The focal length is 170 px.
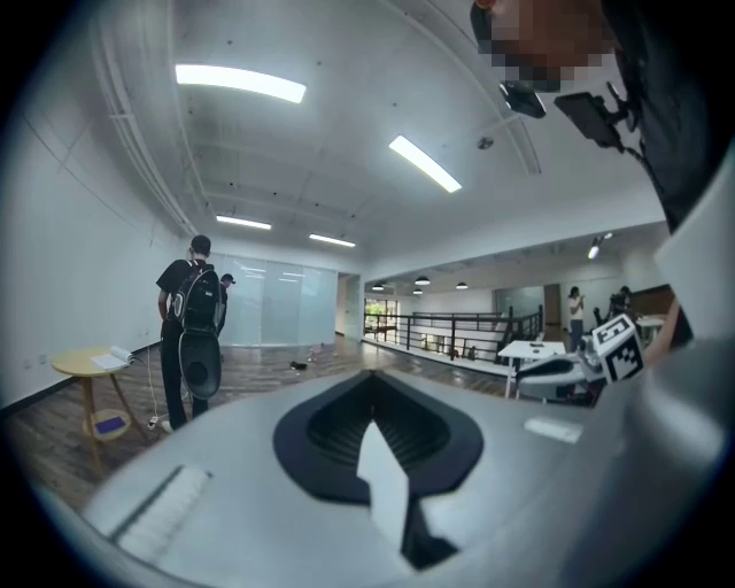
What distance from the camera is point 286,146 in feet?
7.028

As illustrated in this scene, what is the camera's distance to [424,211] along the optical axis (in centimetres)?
389.0

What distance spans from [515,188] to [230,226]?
6.193m

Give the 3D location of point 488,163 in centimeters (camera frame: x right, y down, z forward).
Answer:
(196.1, -207.3, 217.3)

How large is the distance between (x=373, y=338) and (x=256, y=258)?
13.273ft

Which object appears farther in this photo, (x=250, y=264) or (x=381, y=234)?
(x=381, y=234)

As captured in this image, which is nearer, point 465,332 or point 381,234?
point 465,332

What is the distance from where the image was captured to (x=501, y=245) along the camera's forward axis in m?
2.509

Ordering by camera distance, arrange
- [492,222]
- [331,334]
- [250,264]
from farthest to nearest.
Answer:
[331,334]
[250,264]
[492,222]

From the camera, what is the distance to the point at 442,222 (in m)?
3.492

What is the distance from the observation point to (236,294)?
361.2cm

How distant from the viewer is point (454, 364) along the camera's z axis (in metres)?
3.020

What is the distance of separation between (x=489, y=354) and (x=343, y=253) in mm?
4685

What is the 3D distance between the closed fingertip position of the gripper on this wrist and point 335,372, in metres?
2.966

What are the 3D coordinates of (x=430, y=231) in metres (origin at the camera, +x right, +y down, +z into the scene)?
(1.375, -1.317, 3.753)

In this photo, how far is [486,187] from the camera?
2668mm

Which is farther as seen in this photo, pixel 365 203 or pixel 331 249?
pixel 331 249

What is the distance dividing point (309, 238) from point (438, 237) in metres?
3.490

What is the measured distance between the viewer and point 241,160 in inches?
87.20

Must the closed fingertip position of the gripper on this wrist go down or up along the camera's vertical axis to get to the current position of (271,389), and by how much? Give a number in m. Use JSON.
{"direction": "down", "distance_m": 1.224}

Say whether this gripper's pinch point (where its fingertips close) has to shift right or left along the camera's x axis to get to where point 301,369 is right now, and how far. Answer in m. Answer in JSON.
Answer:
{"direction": "left", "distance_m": 1.176}

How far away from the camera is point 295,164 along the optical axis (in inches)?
100.75

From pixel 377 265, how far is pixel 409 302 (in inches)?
61.08

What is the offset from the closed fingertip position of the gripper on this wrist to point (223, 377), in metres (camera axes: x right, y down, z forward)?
(-2.065, 1.192, 1.754)

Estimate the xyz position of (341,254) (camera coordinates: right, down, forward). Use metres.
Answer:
(-0.886, -1.089, 5.360)

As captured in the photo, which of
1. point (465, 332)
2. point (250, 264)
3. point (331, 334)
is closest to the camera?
point (465, 332)

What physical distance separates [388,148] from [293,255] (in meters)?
3.503
